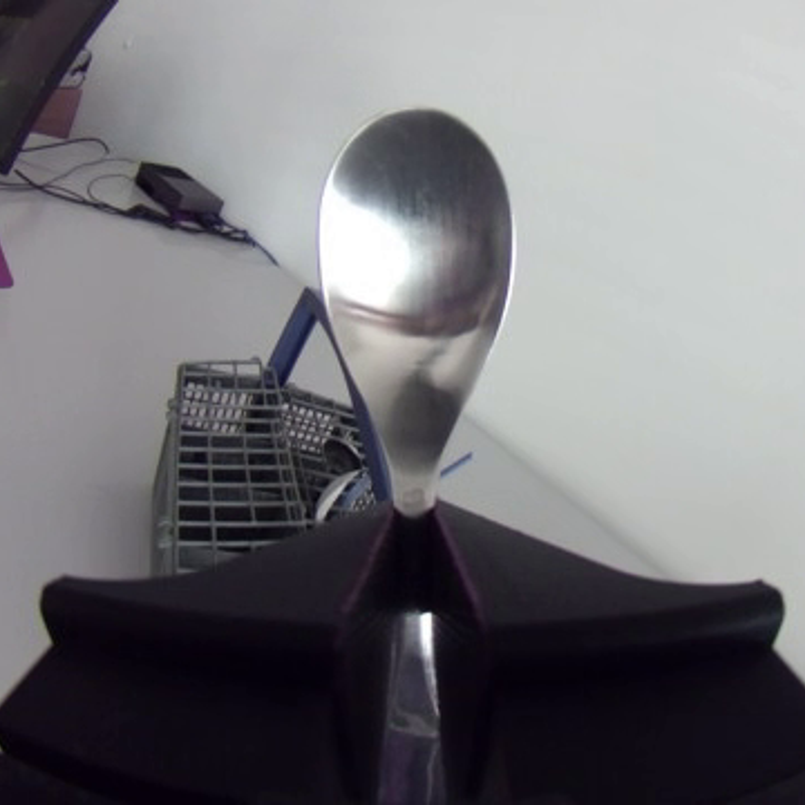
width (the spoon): 3 cm
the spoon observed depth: 9 cm
